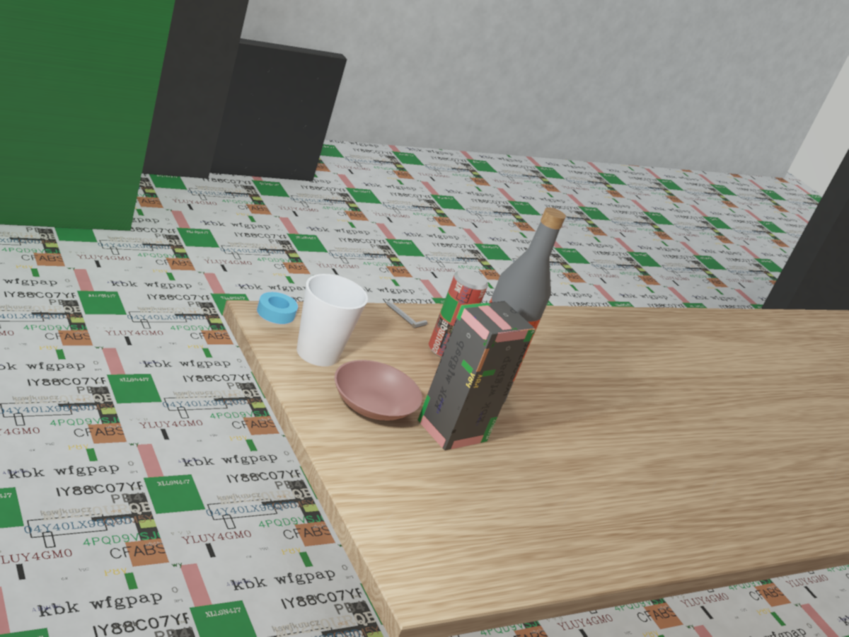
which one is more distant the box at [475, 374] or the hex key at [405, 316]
the hex key

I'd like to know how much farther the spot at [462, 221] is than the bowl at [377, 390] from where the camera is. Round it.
2.8 m

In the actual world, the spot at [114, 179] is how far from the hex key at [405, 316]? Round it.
1.9 m

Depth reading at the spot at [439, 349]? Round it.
1.6 m

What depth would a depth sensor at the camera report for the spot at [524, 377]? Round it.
1.6 m

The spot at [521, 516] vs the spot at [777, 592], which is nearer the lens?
the spot at [521, 516]

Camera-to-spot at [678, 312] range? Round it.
2.0 m

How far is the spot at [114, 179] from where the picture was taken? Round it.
3.2 m

